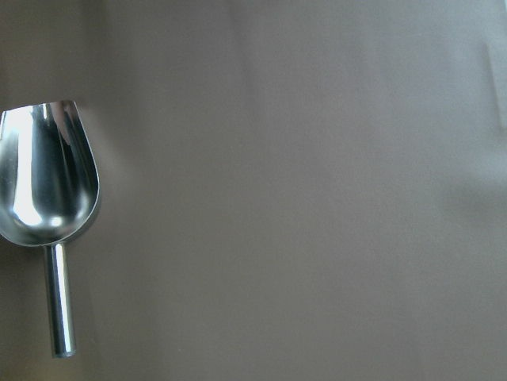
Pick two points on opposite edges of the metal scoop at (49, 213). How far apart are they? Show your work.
Real size ~ 20.5 cm
Edges: (49, 103), (49, 318)
Size in pixels = 318 - 103 = 215 px
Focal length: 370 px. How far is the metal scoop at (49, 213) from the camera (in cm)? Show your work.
Depth = focal length * real size / size in pixels = 370 * 20.5 / 215 = 35.3 cm
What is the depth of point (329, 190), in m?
0.391
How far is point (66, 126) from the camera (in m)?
0.362
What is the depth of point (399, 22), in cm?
41.1
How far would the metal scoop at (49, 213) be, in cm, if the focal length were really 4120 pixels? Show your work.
Depth = focal length * real size / size in pixels = 4120 * 20.5 / 215 = 392.8 cm
